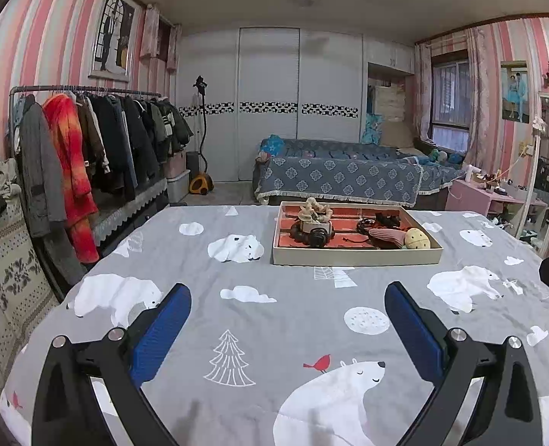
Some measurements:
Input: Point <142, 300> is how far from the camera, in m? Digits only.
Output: 0.30
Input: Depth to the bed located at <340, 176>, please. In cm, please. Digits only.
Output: 170
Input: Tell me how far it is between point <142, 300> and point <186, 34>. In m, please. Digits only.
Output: 4.13
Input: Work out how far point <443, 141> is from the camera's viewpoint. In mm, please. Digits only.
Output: 2784
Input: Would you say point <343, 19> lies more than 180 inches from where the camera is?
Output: no
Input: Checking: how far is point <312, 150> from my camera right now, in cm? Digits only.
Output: 321
